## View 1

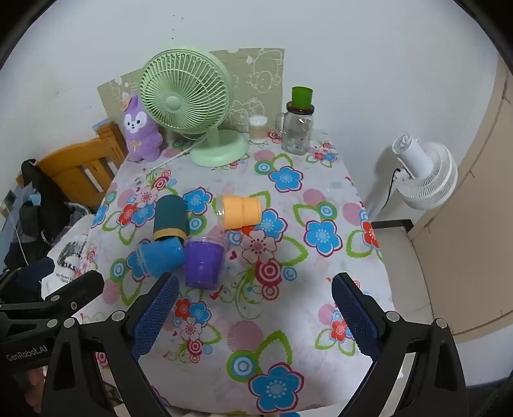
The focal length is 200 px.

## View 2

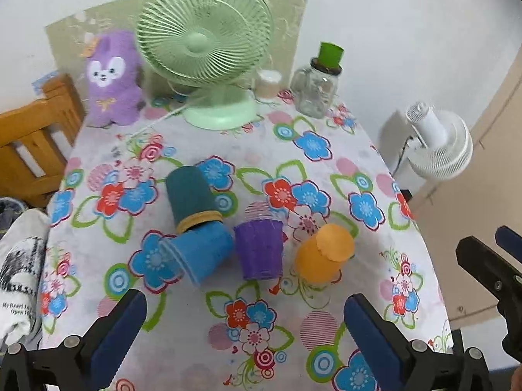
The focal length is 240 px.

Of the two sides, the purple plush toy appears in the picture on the left.
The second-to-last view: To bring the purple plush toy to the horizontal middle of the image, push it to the right.
